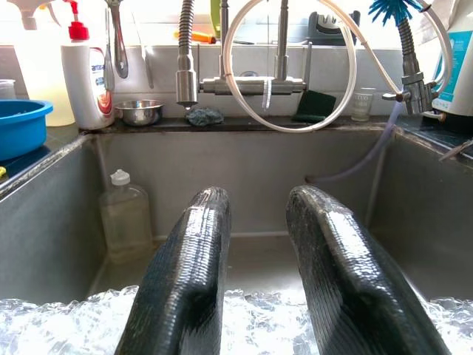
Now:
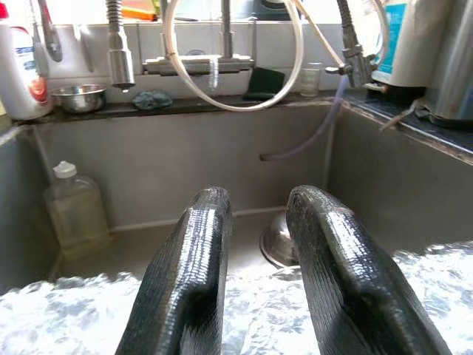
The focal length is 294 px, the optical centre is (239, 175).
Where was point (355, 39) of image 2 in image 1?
[416, 66]
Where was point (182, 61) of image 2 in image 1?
[237, 82]
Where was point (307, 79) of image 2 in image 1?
[359, 104]
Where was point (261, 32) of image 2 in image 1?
[315, 56]
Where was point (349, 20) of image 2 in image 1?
[412, 47]
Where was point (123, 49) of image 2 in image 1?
[190, 70]
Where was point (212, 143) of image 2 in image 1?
[259, 161]
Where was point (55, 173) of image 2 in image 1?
[111, 180]
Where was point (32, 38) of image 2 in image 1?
[104, 57]
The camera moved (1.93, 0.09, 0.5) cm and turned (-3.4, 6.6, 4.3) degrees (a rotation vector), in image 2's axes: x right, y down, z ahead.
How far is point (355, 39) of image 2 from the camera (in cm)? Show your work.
In image 1: (416, 66)
Lens distortion: small
With the camera's turn undone = (416, 66) rotated by (3.4, -6.6, -4.3) degrees = (368, 41)
Shift in x = 368 - 355 = 13 px
Pixels from centre = 368 - 239 = 129 px
Depth = (focal length * move right - pixels from centre * move ahead) / shift = (294 * 1.93 - 129 * 0.5) / 13 = (567.42 - 64.5) / 13 = 502.92 / 13 = 38.7 cm
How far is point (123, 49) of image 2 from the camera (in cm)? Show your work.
In image 1: (190, 70)
Lens distortion: small
With the camera's turn undone = (190, 70) rotated by (3.4, -6.6, -4.3) degrees = (144, 52)
Shift in x = 144 - 123 = 21 px
Pixels from centre = 144 - 239 = -95 px
Depth = (focal length * move right - pixels from centre * move ahead) / shift = (294 * 1.93 - (-95) * 0.5) / 21 = (567.42 - (-47.5)) / 21 = 614.92 / 21 = 29.3 cm
